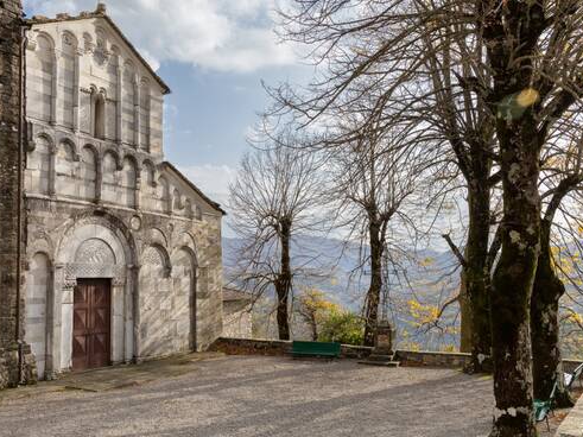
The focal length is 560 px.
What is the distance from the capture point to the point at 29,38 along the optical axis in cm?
1426

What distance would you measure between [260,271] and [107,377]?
8.45m

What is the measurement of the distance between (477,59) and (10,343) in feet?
38.8

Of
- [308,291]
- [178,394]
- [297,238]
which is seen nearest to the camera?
[178,394]

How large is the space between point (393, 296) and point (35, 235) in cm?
1495

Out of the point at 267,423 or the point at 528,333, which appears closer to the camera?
the point at 528,333

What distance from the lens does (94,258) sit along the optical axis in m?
15.8

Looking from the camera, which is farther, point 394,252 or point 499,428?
point 394,252

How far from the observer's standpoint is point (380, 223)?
1868cm

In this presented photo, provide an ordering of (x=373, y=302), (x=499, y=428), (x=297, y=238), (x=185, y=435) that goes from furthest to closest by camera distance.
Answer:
(x=297, y=238), (x=373, y=302), (x=185, y=435), (x=499, y=428)

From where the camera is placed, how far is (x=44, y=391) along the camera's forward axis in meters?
12.6

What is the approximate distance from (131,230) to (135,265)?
1046 mm

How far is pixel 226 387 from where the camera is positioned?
13292 millimetres

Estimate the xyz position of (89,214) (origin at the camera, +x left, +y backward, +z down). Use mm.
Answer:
(5596, -15558, -114)

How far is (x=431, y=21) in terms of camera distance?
7.93 m

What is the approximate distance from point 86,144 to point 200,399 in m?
7.92

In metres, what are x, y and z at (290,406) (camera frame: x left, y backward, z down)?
(0.02, -11.39, 3.86)

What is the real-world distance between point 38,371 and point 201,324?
6144 millimetres

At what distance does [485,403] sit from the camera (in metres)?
11.3

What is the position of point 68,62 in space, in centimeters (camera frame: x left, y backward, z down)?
(612, -1539, -428)

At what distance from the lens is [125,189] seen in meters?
16.9

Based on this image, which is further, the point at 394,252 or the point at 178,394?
the point at 394,252

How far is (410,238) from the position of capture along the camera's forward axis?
1895cm
